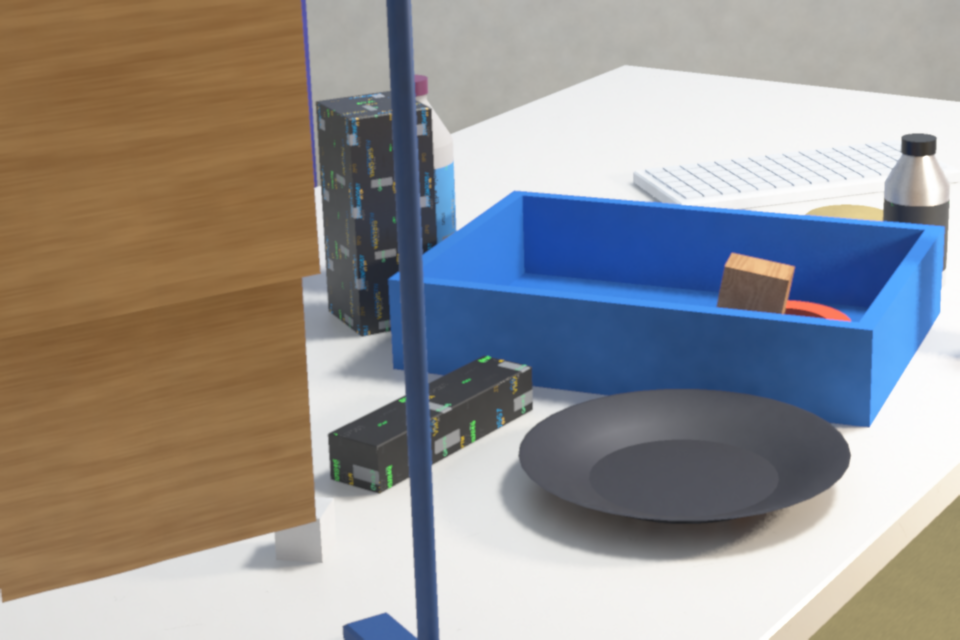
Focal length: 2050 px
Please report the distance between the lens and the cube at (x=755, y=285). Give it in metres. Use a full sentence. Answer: The depth of the cube at (x=755, y=285) is 1.57 metres.
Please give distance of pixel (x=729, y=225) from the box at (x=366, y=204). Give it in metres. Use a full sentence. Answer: Between pixel (x=729, y=225) and the box at (x=366, y=204), the distance is 0.31 metres.
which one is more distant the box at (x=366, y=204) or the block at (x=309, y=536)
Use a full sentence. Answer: Of the two, the box at (x=366, y=204) and the block at (x=309, y=536), the farther is the box.
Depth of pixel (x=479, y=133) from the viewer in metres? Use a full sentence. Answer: From where the picture was taken, pixel (x=479, y=133) is about 2.31 metres away.
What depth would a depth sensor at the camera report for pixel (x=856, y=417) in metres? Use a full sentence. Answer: Seen from the camera, pixel (x=856, y=417) lies at a depth of 1.48 metres.
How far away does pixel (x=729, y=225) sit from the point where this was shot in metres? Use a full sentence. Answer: By my estimate, pixel (x=729, y=225) is 1.74 metres from the camera.
